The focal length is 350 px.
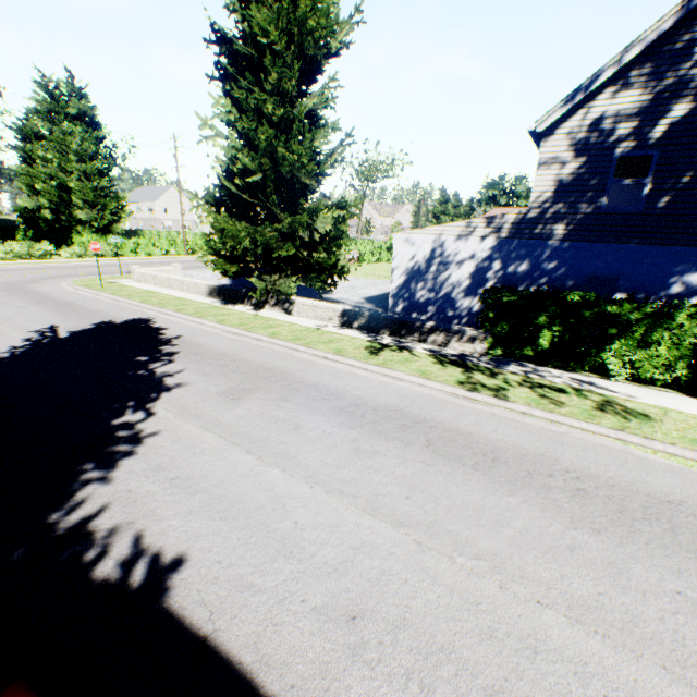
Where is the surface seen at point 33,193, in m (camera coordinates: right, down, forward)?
(-42.58, -20.96, 47.06)

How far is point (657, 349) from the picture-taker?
28.0 feet

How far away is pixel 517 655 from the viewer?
3090 mm

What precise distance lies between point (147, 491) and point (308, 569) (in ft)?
8.36

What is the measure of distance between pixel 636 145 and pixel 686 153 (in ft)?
3.95

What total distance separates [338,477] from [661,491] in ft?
16.0

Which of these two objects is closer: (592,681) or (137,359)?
(592,681)

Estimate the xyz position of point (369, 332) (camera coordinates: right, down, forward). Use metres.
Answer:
(0.76, -0.56, 12.47)

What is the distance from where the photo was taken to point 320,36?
11664mm

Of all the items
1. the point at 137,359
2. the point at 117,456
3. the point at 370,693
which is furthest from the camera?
the point at 137,359

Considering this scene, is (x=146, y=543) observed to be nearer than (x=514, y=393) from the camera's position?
Yes

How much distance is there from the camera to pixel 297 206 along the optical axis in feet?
49.7

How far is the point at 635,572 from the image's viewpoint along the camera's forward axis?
392 cm

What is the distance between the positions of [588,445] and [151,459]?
7492mm

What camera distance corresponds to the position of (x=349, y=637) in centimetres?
316

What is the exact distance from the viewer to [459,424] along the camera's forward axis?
22.5 ft

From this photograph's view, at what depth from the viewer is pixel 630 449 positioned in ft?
20.7

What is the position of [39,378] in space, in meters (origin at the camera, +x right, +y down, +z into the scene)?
(-7.05, 0.68, 7.96)

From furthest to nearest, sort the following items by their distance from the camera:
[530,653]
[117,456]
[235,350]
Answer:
[235,350], [117,456], [530,653]

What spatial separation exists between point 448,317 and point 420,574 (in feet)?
38.7

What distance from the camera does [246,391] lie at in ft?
25.6

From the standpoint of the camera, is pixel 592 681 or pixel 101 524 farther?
pixel 101 524

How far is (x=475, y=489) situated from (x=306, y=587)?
9.08 feet
